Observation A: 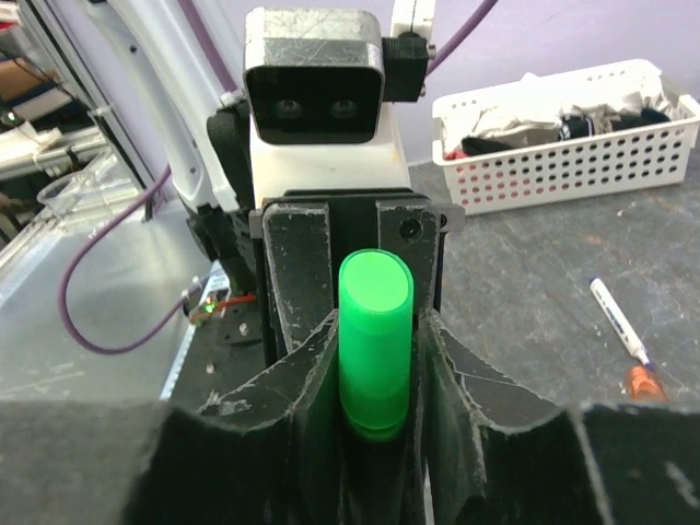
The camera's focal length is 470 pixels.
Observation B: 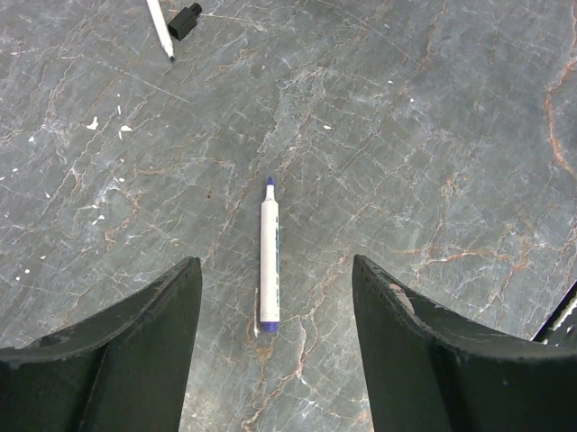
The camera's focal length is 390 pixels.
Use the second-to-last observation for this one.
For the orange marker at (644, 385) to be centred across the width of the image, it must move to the left.
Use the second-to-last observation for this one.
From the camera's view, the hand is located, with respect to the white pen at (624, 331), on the left.
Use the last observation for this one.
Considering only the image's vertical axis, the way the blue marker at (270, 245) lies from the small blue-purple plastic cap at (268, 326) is up.
